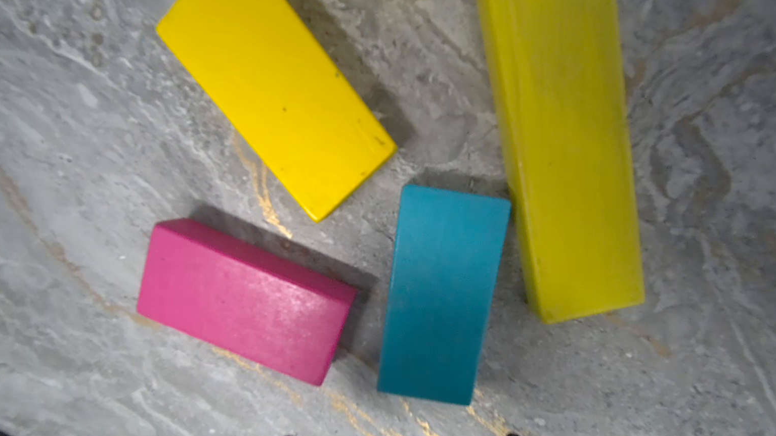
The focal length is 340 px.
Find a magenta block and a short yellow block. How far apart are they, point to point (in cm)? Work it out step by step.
Magenta block: at (220, 289), depth ≈ 10.1 cm
Short yellow block: at (233, 32), depth ≈ 8.6 cm
Offset in the image plane ≈ 6.3 cm
Depth offset = 10.1 - 8.6 = 1.5 cm
Total distance = √(offset in the image plane² + depth offset²) = √(6.3² + 1.5²) = 6.5 cm
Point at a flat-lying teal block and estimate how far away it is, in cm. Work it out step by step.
Location: (449, 238)
Edge pixels: (425, 398), (457, 192)
Apparent size = √((457 - 425)² + (398 - 192)²) = 208 px
True size ≈ 5.9 cm
Depth = focal length × true size / apparent size = 340 × 5.9 / 208 = 9.6 cm
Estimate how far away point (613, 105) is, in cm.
8.6
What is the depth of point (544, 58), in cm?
8.5
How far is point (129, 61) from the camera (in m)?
0.102
